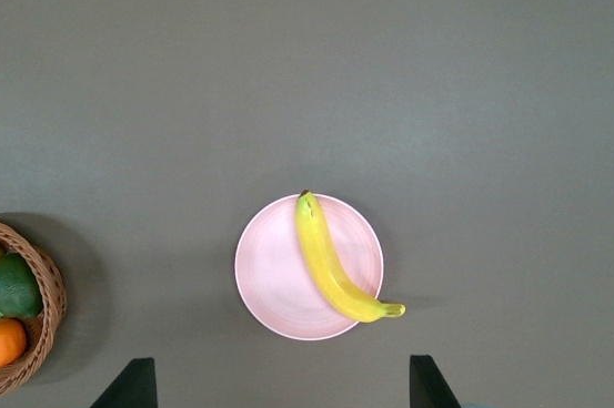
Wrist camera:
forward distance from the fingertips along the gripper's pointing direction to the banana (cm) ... 37.8
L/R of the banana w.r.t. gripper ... right
